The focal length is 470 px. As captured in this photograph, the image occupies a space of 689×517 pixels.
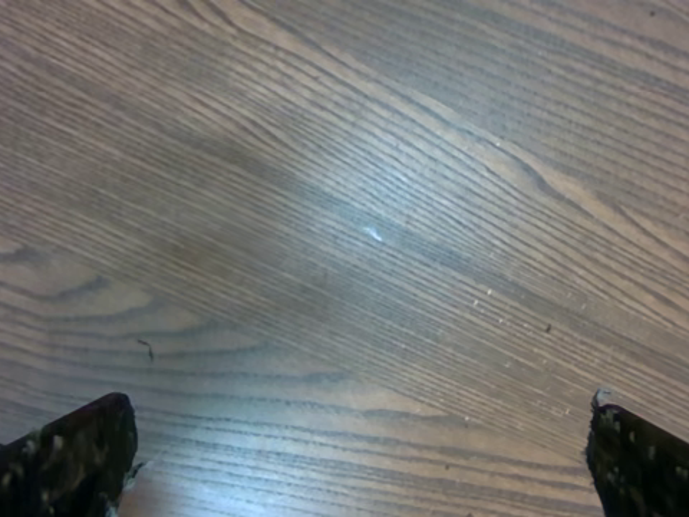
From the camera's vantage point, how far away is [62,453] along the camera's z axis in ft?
0.247

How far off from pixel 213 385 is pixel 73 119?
0.157 metres

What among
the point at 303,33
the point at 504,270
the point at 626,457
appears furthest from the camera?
the point at 504,270

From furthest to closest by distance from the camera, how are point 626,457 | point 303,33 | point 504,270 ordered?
1. point 504,270
2. point 303,33
3. point 626,457

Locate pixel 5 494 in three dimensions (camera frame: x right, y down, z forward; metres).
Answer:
(-0.045, 0.032, 0.065)

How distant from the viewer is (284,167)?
25.8cm

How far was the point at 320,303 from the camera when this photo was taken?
26.8 cm

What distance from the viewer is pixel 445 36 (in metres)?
0.260

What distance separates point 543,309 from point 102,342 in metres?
0.256

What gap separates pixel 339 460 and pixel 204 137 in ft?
0.658

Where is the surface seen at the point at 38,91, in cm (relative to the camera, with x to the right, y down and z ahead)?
(-15.3, -8.4, 24.1)

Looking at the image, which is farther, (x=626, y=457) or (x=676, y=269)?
(x=676, y=269)

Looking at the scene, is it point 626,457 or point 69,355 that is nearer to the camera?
point 626,457

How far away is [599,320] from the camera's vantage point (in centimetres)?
28.9

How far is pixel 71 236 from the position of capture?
25.0 centimetres

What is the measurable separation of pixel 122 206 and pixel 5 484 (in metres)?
0.207

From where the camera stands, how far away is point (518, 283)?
0.920 ft

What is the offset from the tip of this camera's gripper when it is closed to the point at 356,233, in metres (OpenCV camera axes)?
(0.003, -0.048, 0.171)

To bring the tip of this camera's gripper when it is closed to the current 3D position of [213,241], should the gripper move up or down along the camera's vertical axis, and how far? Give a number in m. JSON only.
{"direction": "up", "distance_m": 0.043}

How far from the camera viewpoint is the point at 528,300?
0.282m

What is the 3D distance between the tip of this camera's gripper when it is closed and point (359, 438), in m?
0.199

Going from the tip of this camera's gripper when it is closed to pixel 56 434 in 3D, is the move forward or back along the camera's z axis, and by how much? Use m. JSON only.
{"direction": "back", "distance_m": 0.020}

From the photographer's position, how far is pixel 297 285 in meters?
0.265

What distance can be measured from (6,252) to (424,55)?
245mm

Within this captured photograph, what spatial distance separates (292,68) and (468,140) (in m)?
0.107

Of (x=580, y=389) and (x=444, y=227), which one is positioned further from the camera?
(x=580, y=389)

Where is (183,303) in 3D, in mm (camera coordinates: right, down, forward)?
(-88, 25, 259)
